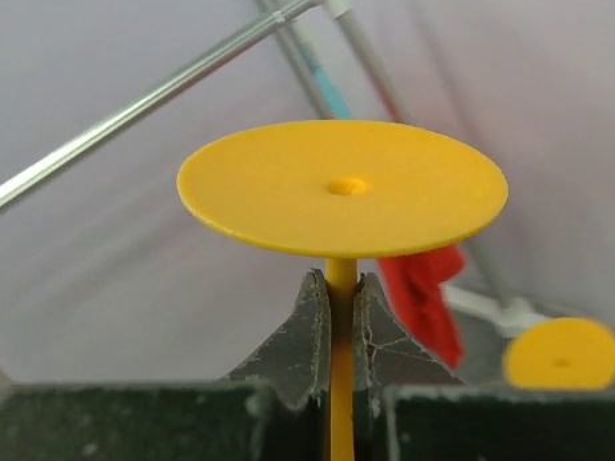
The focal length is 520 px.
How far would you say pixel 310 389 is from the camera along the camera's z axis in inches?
2.79

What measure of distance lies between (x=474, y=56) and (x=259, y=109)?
344 millimetres

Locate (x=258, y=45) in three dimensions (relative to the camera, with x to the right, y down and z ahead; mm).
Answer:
(-72, -275, 780)

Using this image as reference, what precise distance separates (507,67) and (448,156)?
0.47 m

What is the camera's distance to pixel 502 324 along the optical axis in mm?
756

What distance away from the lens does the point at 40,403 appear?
0.115 ft

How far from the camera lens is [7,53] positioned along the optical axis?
617 millimetres

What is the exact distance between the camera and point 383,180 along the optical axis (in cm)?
12.0

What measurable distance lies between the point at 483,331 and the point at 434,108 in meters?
0.35

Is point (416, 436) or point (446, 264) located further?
point (446, 264)

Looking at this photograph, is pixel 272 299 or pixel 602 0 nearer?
pixel 602 0

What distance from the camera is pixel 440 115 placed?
2.186 ft

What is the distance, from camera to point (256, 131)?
5.64 inches

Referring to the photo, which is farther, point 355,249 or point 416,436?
point 355,249

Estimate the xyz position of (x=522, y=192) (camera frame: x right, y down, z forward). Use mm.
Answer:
(274, -48, 642)

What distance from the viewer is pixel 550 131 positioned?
54.9 cm

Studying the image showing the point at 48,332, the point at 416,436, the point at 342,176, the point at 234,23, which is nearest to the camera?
the point at 416,436

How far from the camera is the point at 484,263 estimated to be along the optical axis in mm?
713

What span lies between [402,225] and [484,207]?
19mm

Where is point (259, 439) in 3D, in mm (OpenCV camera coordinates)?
(-3, 13, 33)

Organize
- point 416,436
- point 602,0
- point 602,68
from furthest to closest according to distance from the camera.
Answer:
point 602,68 > point 602,0 > point 416,436

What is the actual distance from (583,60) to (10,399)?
1.788 ft

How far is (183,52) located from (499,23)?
16.48 inches
